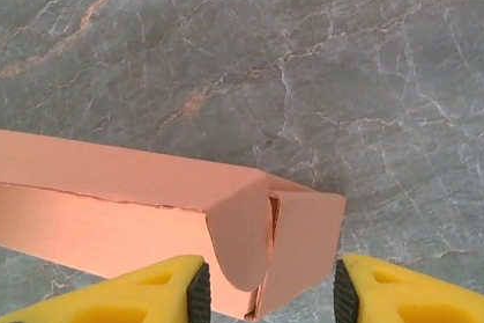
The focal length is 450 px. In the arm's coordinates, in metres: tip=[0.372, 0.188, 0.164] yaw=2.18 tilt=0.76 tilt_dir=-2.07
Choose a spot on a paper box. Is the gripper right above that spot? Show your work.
Paper box: at (102, 211)
Spot straight below the gripper: (386, 229)
Gap right in the picture ≈ -0.084 m
Gap up in the picture ≈ 0.011 m
Picture right, in the arm's axes = (cos(yaw), sin(yaw)) = (cos(2.18), sin(2.18)) = (-0.572, 0.820)
Picture up, in the arm's axes = (-sin(yaw), cos(yaw)) = (-0.820, -0.572)
Move = gap right × picture right + gap up × picture up = -0.084 × (-0.572, 0.820) + 0.011 × (-0.820, -0.572) = (0.039, -0.075) m
New position = tip + move = (0.372, 0.188) + (0.039, -0.075) = (0.411, 0.113) m
Length of the move = √(0.039² + (-0.075)²) = 0.085 m
Lined up (within 0.02 m)? 0.085 ≥ 0.02, so no
